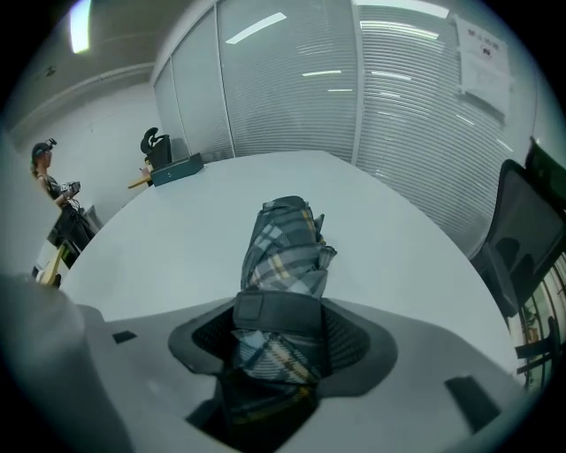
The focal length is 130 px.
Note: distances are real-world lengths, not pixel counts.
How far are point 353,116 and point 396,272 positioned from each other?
0.815 m

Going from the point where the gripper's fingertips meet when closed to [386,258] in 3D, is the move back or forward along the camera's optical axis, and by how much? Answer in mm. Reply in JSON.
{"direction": "forward", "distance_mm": 32}

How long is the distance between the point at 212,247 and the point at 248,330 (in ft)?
0.441

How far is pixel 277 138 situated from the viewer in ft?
2.835

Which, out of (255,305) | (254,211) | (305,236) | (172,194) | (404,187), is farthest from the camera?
(404,187)

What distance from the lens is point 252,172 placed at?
0.432 m

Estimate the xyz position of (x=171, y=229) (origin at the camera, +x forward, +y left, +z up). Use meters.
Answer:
(0.214, 0.216, -0.003)

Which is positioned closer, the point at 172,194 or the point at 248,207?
the point at 248,207

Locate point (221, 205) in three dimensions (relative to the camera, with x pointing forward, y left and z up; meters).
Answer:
(0.263, 0.129, 0.047)

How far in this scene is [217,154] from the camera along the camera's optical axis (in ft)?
4.219

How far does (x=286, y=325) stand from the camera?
67 mm

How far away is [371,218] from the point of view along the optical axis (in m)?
0.199

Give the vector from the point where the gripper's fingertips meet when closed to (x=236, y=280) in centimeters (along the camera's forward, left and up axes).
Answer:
(2.5, 4.2, -0.3)

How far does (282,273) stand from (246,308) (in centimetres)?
3.2

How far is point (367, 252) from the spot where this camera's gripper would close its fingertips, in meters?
0.121

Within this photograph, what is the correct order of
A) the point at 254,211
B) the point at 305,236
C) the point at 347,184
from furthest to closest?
1. the point at 347,184
2. the point at 254,211
3. the point at 305,236

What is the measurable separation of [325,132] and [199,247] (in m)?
0.871

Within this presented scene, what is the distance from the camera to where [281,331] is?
0.214 feet

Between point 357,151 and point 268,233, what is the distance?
0.810 m

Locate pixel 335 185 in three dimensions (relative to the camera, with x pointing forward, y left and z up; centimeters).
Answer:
(30.6, -12.7, 10.4)

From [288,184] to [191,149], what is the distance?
78.06 inches

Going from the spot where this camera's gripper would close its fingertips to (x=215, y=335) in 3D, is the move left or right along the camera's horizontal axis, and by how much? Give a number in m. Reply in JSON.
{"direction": "left", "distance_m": 0.035}

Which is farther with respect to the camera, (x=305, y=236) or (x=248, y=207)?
(x=248, y=207)

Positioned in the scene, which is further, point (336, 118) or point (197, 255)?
point (336, 118)

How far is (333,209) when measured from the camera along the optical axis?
22.6cm

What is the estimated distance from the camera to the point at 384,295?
0.347ft

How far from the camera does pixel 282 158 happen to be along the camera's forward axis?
0.564m
